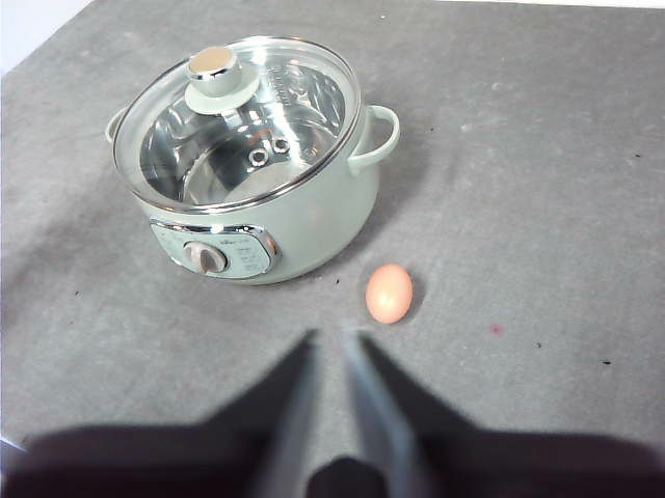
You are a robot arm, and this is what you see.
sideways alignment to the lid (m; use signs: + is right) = -0.107
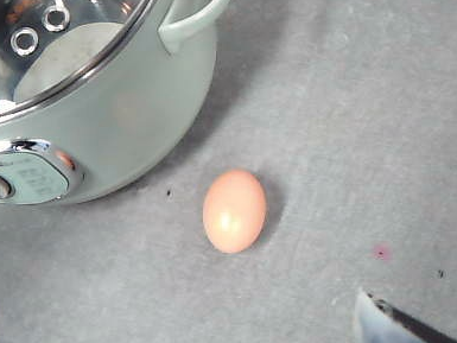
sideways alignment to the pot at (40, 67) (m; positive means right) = -0.122
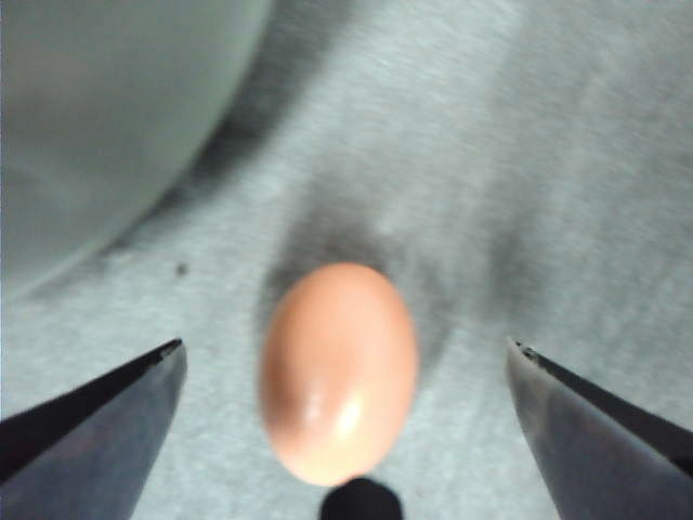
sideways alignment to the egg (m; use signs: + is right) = -0.005
